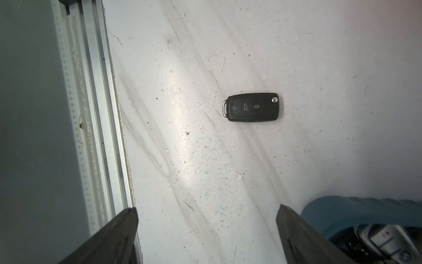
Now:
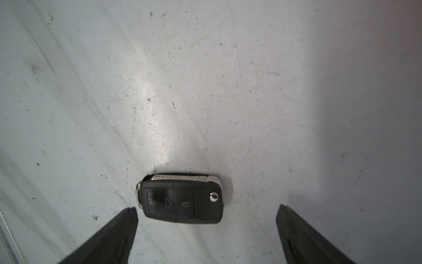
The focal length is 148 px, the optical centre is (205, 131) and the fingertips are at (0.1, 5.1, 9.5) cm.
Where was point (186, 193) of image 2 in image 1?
[258, 99]
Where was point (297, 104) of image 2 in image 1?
[323, 49]
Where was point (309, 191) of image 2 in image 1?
[334, 102]
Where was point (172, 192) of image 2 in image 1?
[249, 99]
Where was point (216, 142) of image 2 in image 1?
[273, 75]
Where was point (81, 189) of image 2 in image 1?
[182, 113]
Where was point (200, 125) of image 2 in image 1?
[263, 65]
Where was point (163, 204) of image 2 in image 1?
[242, 107]
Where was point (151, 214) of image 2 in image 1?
[233, 116]
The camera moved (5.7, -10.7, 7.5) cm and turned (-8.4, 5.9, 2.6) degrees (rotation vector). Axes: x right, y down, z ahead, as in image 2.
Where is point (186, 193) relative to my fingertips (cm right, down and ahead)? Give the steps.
Match in image 1: (258, 99)
Lens distortion: small
With the camera's turn undone = (258, 99) rotated by (8.4, -5.9, -2.6) degrees = (241, 75)
Parallax in y = 75 − 193 = -118 px
Pixels from centre = 75 − 131 = -56 px
Depth = (focal length × move down − pixels from centre × move ahead) ÷ parallax = (148 × (-10.7) − (-56) × 7.5) ÷ (-118) = (-1583.6 − (-420)) ÷ (-118) = -1163.6 ÷ (-118) = 9.9 cm
Right of the camera ≈ -1.2 cm
Down from the camera ≈ 3.8 cm
From the fingertips = (right, down, depth) − fingertips = (-1.2, 3.8, 9.9) − (0.1, 5.1, 9.5) = (-1.3, -1.3, 0.4) cm
If I closed now, would that point be between the fingertips? maybe
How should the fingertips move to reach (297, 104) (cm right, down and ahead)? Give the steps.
Match in image 1: (323, 49)
Lens distortion: small, but non-square pixels can throw off triangulation
Estimated depth ≈ 10.0 cm
Right of the camera ≈ 6.3 cm
Down from the camera ≈ -1.7 cm
From the fingertips = (right, down, depth) − fingertips = (6.3, -1.7, 10.0) − (0.1, 5.1, 9.5) = (6.2, -6.8, 0.5) cm
If I closed now, would that point be between the fingertips? no
